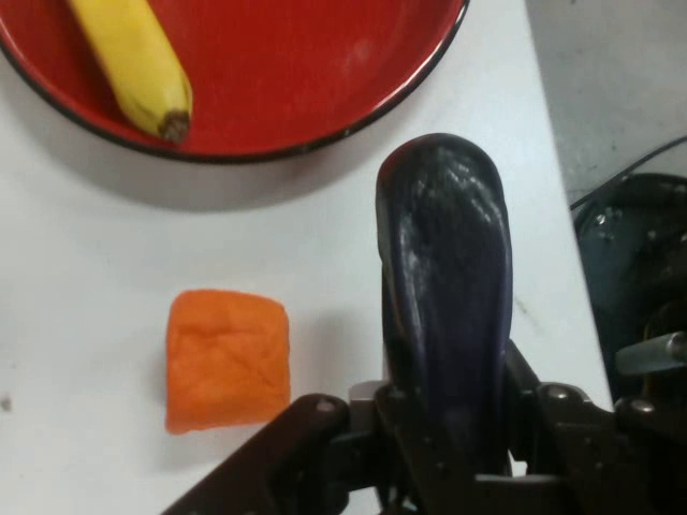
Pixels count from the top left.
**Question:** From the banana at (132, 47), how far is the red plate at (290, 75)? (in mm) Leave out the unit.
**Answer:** 80

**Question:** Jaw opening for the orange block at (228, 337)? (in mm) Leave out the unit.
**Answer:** 46

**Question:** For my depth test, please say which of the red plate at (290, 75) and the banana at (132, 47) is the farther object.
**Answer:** red plate

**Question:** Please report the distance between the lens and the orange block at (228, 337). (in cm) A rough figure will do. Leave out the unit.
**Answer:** 25

